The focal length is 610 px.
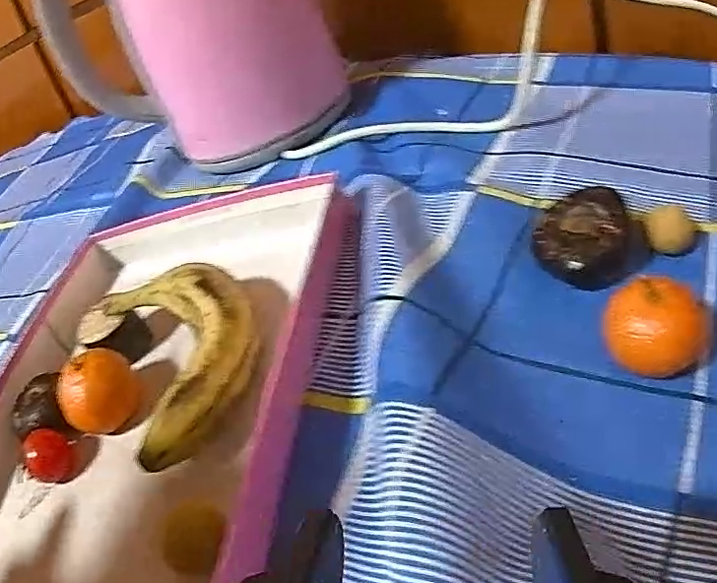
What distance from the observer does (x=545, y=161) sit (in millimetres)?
333

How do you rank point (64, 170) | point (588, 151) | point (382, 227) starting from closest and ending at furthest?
point (382, 227)
point (588, 151)
point (64, 170)

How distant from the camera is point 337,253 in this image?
0.995 ft

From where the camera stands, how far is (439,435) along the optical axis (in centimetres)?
19.1

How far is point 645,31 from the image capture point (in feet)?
1.37

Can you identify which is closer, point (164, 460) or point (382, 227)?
point (164, 460)

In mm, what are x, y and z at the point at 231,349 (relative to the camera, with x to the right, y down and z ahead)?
(-53, 23, 250)

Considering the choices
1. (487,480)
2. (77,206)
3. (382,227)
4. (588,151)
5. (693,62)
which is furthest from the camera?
(77,206)

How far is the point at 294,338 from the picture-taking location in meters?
0.24

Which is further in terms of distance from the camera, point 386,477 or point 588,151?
point 588,151

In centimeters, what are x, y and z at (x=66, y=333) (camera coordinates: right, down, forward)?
(-18.1, 2.1, 34.4)

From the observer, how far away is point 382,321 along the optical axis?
24.3 centimetres

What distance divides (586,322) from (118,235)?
0.29 metres

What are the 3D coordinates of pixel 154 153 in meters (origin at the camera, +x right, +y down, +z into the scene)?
(-0.182, -0.125, 0.509)

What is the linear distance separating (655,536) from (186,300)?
22.2cm

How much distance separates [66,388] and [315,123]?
25.9cm

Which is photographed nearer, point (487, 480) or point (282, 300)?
point (487, 480)

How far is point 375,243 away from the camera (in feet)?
0.96

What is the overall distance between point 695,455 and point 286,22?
0.36 meters

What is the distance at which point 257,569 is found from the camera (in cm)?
18.3

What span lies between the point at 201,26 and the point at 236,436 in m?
0.28

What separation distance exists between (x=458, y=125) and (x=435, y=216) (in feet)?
0.33

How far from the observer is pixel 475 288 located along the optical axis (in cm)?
27.0
